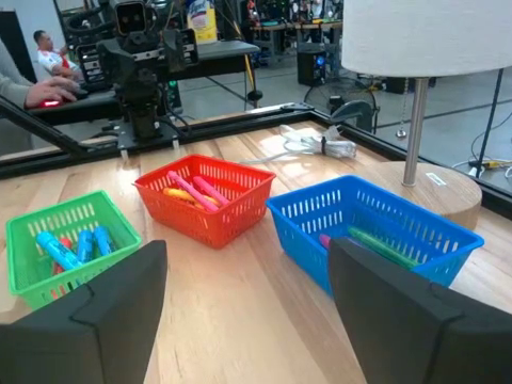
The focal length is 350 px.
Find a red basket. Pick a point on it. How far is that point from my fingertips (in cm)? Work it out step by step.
Where the fingertips would meet: at (249, 253), depth ≈ 10.9 cm
Red basket: at (239, 181), depth ≈ 45.7 cm
Ahead = object depth − fingertip depth = 45.7 − 10.9 = 34.8 cm
Right of the fingertips ≈ 2.0 cm
Down from the fingertips ≈ -3.5 cm
Distance = √(ahead² + right² + down²) = √(34.8² + 2.0² + (-3.5)²) = 35.0 cm
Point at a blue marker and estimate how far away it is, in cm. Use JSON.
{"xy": [60, 252], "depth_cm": 36.5}
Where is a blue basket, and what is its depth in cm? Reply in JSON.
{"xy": [341, 203], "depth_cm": 38.7}
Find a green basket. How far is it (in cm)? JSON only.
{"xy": [90, 211], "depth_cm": 42.9}
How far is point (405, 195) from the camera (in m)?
0.383
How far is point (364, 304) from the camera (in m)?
0.084
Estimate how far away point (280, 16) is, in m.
5.452
